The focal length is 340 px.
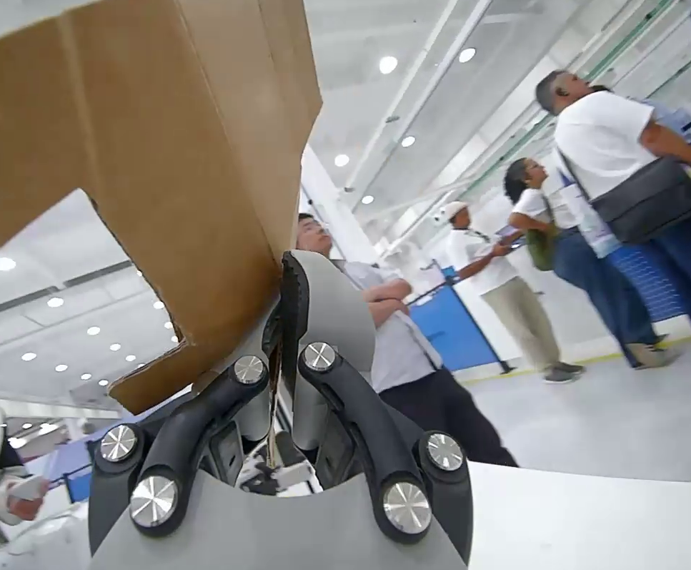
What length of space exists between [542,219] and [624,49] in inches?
105.22

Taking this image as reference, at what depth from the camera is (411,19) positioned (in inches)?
140.11

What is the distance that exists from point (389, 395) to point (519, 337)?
2.221 metres

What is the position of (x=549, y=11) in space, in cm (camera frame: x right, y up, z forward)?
(224.3, 298.1, 376.8)

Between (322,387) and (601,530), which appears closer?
(322,387)

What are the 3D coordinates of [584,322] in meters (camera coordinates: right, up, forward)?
(2.083, -0.334, 3.276)

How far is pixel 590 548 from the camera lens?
0.372 metres

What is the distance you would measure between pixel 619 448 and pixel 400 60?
4.083m

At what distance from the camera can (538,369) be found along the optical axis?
119.81 inches

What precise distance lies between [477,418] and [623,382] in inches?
61.63

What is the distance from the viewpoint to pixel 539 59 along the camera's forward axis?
422.8 cm

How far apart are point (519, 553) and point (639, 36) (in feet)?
15.852

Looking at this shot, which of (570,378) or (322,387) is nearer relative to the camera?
(322,387)

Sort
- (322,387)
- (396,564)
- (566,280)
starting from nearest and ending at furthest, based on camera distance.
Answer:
(396,564)
(322,387)
(566,280)

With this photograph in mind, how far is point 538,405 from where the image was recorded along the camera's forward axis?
2.641 meters

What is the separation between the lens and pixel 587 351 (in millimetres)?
3237

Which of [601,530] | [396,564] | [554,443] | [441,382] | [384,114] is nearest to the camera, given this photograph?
[396,564]

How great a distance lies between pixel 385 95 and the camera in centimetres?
427.5

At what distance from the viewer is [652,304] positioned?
2.568 metres

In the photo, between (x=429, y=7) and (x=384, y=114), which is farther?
(x=384, y=114)

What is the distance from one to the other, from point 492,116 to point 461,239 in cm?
293.1

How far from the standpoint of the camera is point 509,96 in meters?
4.717

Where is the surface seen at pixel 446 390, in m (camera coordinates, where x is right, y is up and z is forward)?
(0.352, -0.389, 1.325)
